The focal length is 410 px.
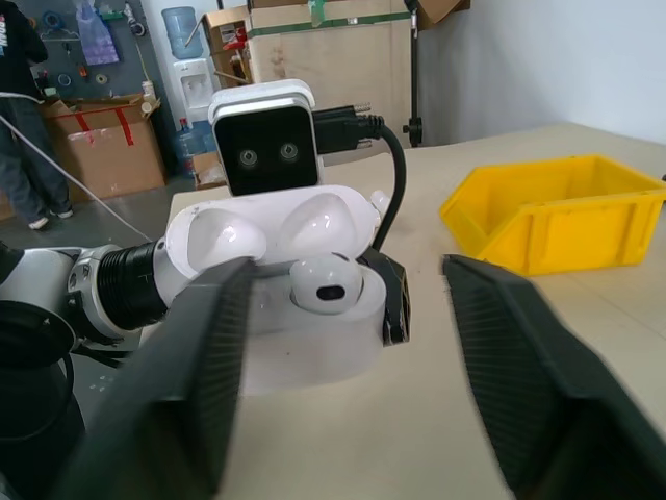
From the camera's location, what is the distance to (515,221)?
0.37 m

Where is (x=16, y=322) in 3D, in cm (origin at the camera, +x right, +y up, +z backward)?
(-19.2, -4.6, -25.2)

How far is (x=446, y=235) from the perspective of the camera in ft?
1.59

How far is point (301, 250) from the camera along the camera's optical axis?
12.1 cm

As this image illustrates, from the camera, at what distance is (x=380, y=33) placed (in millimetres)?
1083

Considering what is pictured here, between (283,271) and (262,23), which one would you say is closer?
(283,271)

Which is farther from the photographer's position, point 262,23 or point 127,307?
point 262,23

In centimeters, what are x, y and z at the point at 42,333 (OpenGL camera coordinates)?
(-18.1, -5.5, -25.9)

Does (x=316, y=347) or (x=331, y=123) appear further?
(x=331, y=123)

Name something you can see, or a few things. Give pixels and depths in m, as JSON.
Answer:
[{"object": "case", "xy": [301, 313], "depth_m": 0.113}, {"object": "earbuds", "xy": [326, 283], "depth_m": 0.110}]

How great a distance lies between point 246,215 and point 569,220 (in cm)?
35.2

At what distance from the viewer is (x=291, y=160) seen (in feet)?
0.59

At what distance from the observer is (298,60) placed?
108.3cm

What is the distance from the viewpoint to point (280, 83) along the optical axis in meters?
0.18

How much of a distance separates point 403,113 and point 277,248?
1.19 metres

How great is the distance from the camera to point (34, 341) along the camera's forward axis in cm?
26.0

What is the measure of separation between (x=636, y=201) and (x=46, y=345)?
0.49m

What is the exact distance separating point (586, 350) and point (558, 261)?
380mm
